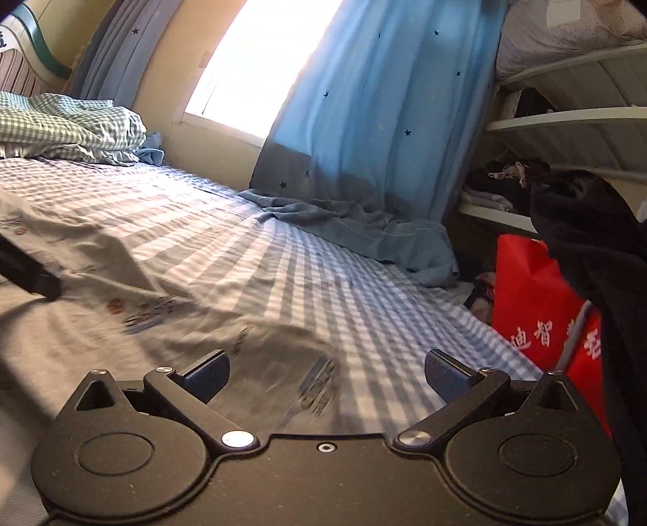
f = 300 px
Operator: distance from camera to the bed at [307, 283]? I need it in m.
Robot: Approx. 0.493 m.
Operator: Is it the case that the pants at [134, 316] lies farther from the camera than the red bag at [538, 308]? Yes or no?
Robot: No.
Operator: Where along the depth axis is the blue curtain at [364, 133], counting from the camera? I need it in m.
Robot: Approx. 1.339 m.
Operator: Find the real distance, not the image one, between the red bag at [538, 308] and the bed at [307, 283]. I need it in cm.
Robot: Approx. 42.6 cm.
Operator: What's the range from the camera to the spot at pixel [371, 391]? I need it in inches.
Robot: Approx. 10.1 in.
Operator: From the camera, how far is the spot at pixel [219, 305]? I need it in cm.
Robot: Approx. 28.9 cm.
